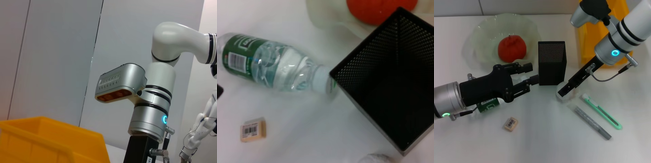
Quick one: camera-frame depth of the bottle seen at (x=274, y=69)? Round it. 24 cm
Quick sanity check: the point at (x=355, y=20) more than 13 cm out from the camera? yep
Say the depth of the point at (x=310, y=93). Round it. 27 cm
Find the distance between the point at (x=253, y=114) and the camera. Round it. 29 cm
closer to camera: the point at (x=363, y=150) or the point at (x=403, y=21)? the point at (x=403, y=21)
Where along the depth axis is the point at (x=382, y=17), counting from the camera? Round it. 25 cm
